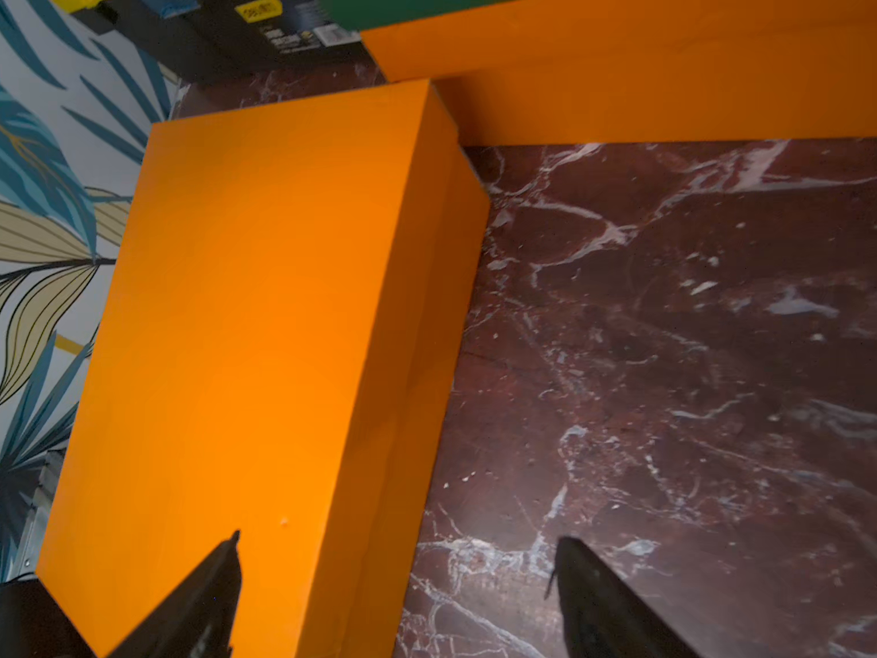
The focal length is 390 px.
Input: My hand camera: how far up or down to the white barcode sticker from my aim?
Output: It's 158 millimeters up.
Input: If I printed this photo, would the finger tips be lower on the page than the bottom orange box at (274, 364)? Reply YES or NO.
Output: YES.
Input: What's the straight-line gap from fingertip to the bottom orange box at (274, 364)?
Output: About 131 millimeters from the bottom orange box at (274, 364).
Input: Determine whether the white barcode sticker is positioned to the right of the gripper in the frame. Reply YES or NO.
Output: NO
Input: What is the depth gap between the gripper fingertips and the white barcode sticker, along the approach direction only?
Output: 352 millimeters.
